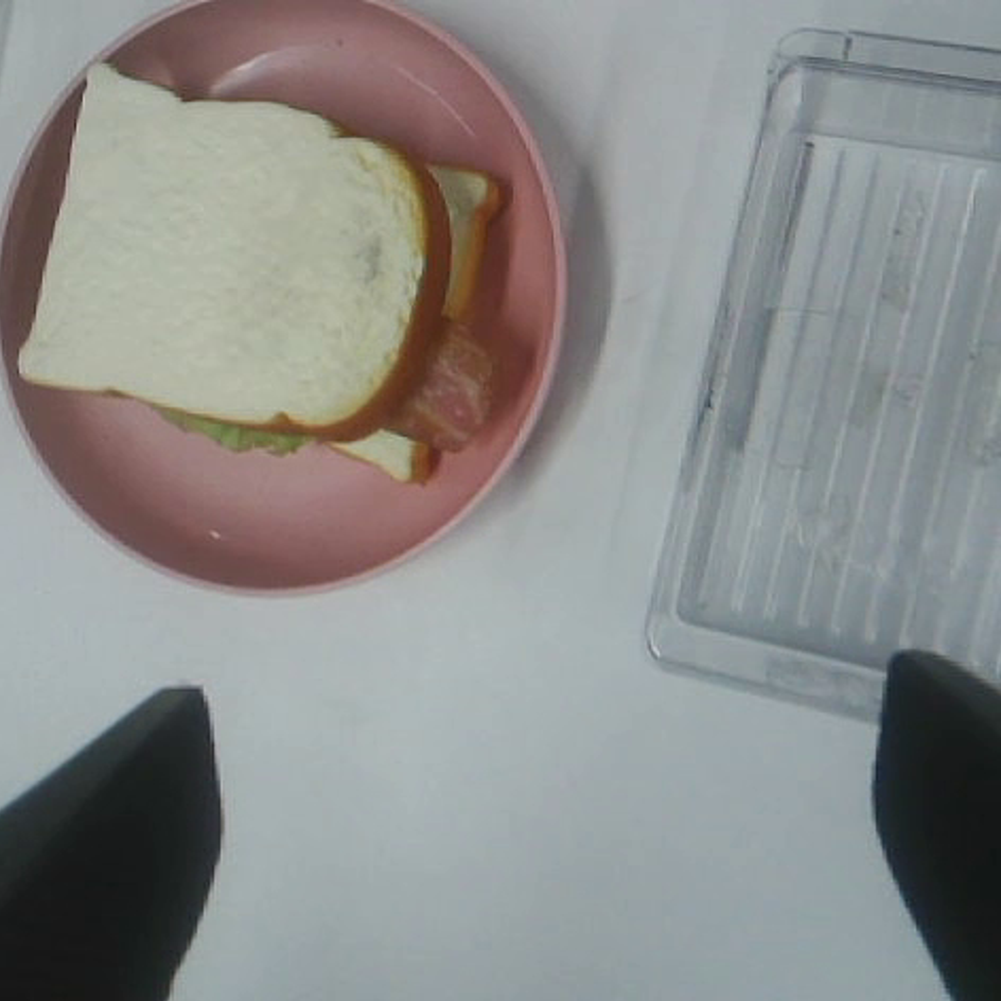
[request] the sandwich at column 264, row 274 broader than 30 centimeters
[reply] No
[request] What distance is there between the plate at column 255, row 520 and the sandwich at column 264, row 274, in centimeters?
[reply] Roughly 9.8 centimeters in a straight line.
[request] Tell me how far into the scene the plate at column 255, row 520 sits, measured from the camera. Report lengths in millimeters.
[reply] Maybe 383 millimeters.
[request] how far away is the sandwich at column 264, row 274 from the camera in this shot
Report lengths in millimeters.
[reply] Somewhere near 327 millimeters.
